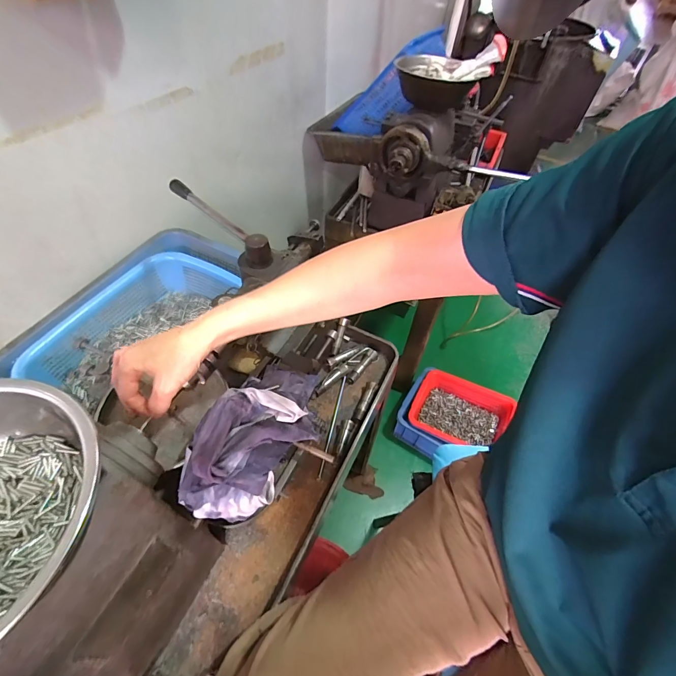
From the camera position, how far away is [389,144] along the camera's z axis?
2.419 feet

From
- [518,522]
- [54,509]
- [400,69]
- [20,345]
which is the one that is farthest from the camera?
[400,69]

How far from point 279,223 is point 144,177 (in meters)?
0.424

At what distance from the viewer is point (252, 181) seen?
1.013m

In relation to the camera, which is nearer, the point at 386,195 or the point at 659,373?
the point at 659,373

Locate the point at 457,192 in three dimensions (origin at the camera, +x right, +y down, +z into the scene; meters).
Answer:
(0.282, -0.344, 0.834)

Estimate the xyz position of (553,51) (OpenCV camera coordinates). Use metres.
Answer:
(0.963, -1.279, 1.578)

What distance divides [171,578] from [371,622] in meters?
0.224

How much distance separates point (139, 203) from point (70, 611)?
700 millimetres

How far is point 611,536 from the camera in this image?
0.235 m

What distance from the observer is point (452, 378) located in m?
1.256

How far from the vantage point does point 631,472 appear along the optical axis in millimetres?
214

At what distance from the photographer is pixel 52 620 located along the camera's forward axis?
26.9 cm

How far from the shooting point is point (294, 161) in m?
1.103

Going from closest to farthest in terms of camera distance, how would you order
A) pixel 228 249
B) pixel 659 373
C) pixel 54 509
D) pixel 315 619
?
1. pixel 659 373
2. pixel 54 509
3. pixel 315 619
4. pixel 228 249

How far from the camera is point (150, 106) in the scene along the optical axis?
0.669 m

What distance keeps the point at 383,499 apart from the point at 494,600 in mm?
868

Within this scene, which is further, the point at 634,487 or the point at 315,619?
the point at 315,619

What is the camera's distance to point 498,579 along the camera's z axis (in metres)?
0.352

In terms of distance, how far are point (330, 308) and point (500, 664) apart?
41.0cm

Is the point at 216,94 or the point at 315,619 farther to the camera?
the point at 216,94

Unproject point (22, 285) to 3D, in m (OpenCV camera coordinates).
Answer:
(-0.542, -0.090, 0.606)

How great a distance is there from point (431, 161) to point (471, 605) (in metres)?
0.731
